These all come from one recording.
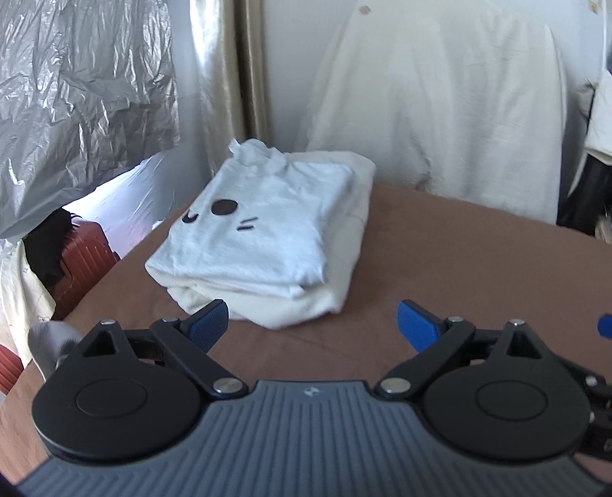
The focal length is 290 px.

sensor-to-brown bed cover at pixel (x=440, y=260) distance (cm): 47.3
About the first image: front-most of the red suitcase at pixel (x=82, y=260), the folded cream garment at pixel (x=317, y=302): folded cream garment
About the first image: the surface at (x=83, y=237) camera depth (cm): 43.7
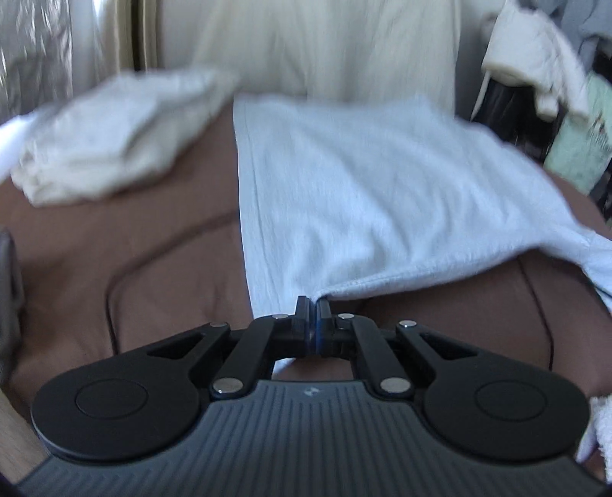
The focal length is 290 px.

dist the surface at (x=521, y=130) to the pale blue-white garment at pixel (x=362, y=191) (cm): 101.3
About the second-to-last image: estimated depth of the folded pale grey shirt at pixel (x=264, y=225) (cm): 41.4
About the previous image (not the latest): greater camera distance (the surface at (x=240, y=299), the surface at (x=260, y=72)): surface at (x=260, y=72)
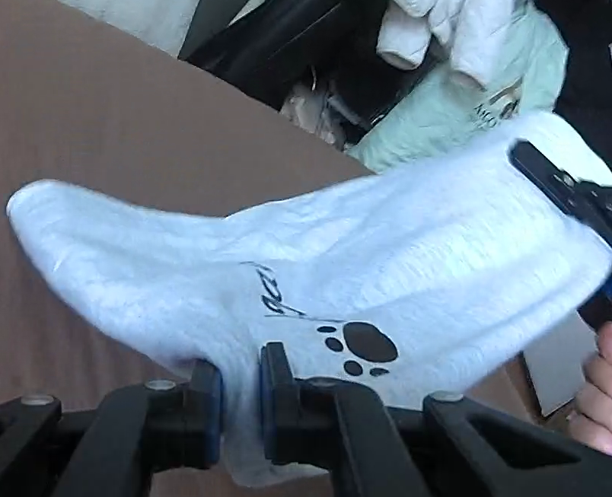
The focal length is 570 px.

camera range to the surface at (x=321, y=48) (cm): 101.9
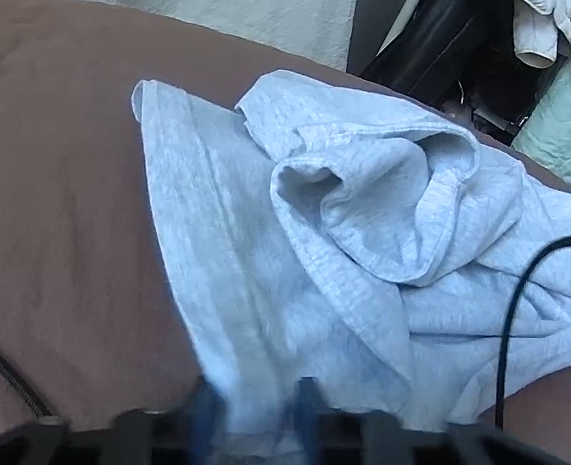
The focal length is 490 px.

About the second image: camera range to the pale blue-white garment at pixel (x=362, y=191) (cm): 32.5
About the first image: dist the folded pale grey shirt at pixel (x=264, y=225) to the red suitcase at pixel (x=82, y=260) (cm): 39.4
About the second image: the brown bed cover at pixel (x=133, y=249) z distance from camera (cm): 25.4
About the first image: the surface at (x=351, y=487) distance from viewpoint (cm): 3.5
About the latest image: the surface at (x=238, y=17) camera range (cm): 63.7
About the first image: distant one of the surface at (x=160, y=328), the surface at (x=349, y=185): surface at (x=349, y=185)
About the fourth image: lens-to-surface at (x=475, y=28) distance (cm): 83.1
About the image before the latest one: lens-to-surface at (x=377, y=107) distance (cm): 121.3
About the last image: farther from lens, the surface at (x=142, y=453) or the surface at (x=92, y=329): surface at (x=92, y=329)
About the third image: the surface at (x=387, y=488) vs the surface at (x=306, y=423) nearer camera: surface at (x=387, y=488)
